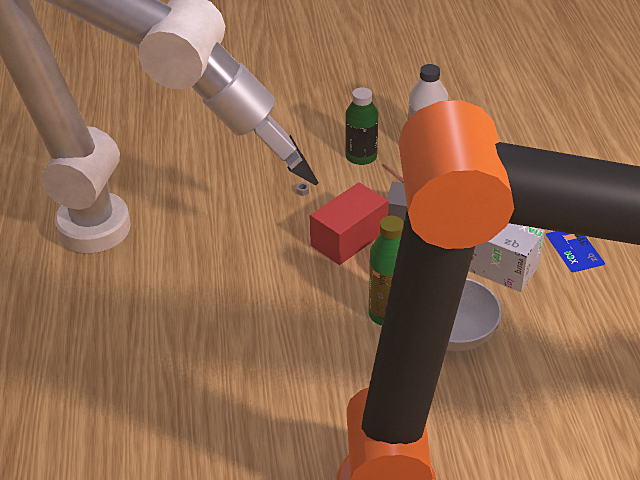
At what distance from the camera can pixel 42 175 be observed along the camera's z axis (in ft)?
4.89

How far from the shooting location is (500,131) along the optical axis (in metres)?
1.77

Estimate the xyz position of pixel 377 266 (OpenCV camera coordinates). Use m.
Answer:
(0.074, 0.034, 1.387)

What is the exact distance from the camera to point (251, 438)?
4.345ft

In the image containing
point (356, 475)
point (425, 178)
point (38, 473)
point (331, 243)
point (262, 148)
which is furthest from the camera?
point (262, 148)

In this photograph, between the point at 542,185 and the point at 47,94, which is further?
the point at 47,94

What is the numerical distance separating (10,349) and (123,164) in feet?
1.32

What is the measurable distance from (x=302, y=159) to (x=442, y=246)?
18.74 inches

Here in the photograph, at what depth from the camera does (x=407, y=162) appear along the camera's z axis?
3.002 ft

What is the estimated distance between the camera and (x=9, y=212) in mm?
1640

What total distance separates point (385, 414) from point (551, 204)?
318 mm

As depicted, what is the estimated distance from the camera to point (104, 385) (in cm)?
138.9

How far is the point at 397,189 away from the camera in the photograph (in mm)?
1588

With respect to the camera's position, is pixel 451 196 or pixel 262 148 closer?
pixel 451 196

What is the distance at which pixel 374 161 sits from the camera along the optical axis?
5.632ft

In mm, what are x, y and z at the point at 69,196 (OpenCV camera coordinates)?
(-352, -61, 1506)

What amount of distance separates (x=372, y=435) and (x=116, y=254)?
1.920 feet
